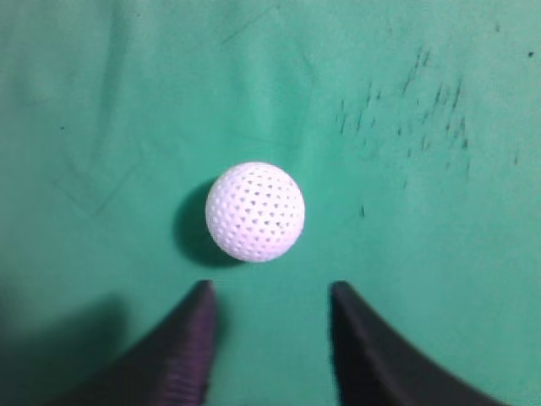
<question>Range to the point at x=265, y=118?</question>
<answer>Around 0.188 metres.</answer>
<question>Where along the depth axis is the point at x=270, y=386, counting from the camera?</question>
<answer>Looks like 0.200 metres.</answer>
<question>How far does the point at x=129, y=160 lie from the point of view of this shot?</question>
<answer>0.196 metres or so.</answer>
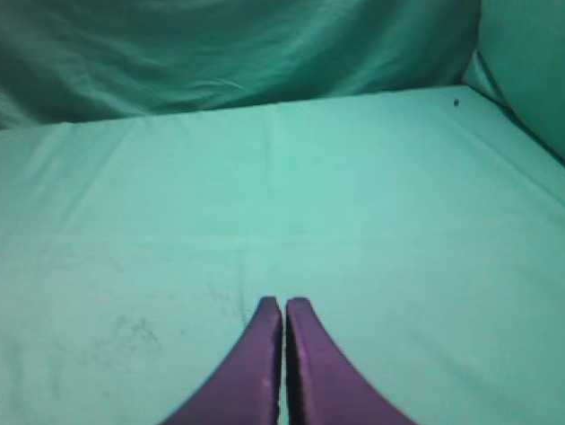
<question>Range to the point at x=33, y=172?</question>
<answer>Around 0.626 metres.</answer>
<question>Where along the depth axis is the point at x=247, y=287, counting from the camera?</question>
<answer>Looks like 0.392 metres.</answer>
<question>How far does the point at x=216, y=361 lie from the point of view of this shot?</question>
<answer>0.334 metres or so.</answer>
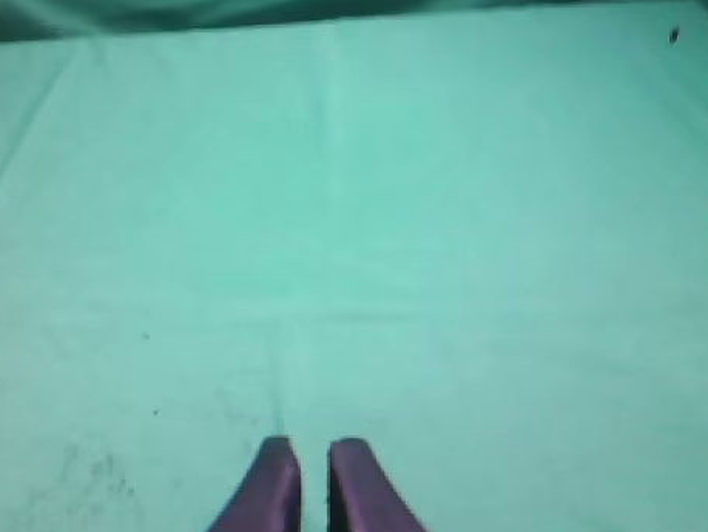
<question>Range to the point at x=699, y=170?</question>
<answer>Around 0.486 metres.</answer>
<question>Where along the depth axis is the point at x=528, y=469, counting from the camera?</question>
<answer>Looks like 0.343 metres.</answer>
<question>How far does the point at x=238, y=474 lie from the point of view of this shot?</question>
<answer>0.350 metres or so.</answer>
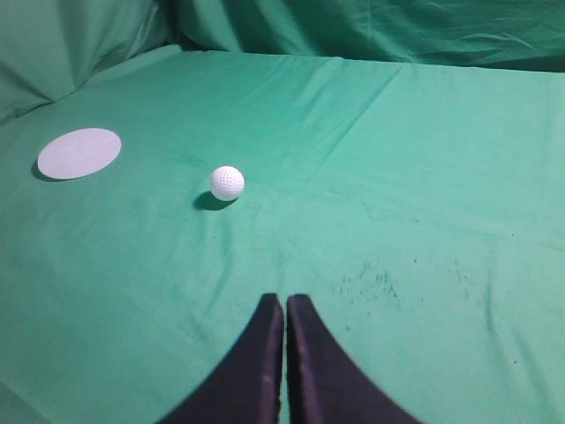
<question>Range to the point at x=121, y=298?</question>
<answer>Around 0.427 metres.</answer>
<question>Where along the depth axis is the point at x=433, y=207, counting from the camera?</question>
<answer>Looks like 0.452 metres.</answer>
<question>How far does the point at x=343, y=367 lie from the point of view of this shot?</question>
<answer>0.080 metres or so.</answer>
